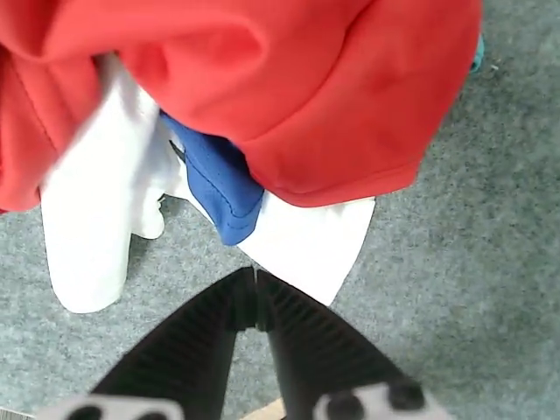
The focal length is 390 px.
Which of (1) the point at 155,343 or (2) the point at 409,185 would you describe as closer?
(1) the point at 155,343

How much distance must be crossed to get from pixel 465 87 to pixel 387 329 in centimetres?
13.8

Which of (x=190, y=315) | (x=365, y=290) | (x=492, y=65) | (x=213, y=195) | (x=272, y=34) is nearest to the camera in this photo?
(x=272, y=34)

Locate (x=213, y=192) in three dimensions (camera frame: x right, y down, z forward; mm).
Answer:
(-26, -7, 155)

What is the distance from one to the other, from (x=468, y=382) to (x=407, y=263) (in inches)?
3.67

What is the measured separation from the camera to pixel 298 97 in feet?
0.35

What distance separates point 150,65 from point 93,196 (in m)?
0.06

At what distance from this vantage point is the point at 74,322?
9.29 inches

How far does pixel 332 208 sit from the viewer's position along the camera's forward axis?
181mm

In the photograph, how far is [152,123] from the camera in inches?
4.99

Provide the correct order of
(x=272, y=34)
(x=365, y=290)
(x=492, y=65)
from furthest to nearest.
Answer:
1. (x=365, y=290)
2. (x=492, y=65)
3. (x=272, y=34)

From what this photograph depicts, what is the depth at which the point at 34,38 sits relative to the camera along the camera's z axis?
86 mm

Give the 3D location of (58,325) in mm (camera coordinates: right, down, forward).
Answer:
(-132, 69, 236)

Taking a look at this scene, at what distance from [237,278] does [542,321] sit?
20.4cm

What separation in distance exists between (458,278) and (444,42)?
131mm

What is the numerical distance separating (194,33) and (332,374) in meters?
0.08

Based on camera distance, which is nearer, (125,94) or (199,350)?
(199,350)

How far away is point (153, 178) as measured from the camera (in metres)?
0.16

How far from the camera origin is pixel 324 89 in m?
0.12

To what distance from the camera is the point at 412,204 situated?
0.689ft

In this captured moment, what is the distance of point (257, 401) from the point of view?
24.7cm

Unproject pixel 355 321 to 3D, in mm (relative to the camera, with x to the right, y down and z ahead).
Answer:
(45, 64, 230)
